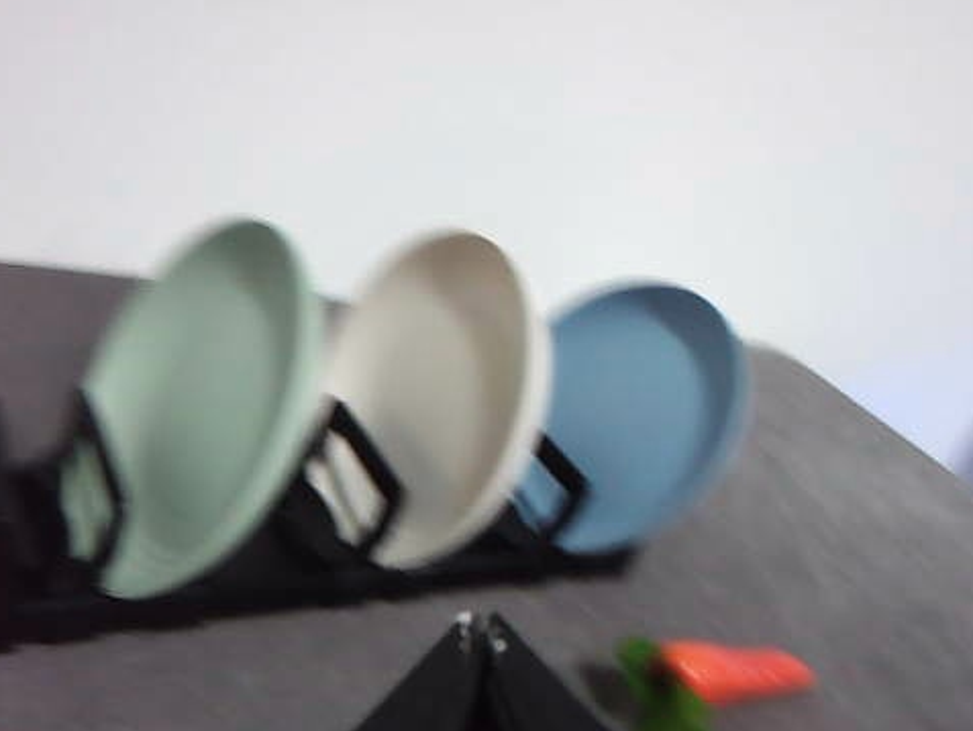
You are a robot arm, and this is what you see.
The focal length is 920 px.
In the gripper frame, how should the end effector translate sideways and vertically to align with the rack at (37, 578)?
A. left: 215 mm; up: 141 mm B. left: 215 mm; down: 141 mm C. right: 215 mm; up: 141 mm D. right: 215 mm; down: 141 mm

B

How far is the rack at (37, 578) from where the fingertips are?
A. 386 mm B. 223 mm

A

